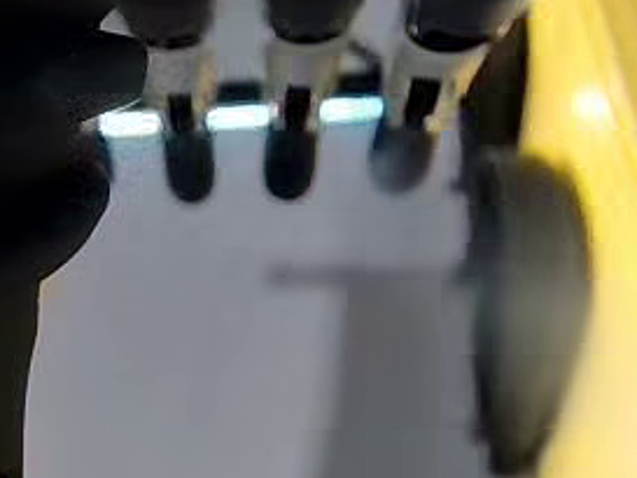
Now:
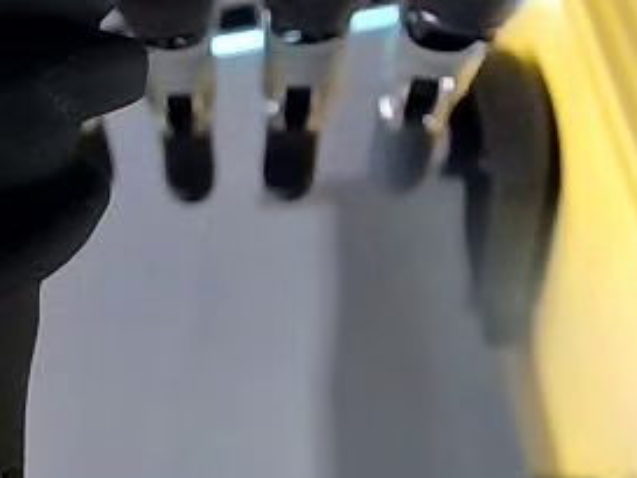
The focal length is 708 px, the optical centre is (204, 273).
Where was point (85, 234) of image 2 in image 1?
on the gripper
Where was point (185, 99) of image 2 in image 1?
on the gripper
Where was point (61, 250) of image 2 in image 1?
on the gripper
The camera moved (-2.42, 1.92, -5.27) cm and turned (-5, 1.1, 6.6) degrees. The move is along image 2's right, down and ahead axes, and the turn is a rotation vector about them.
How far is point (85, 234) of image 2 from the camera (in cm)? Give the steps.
Match in image 1: it moves with the camera, so can't triangulate
Depth by eye ~ 7.6 cm
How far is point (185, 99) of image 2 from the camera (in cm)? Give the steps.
Match in image 1: it moves with the camera, so can't triangulate
Depth by eye ~ 16.2 cm
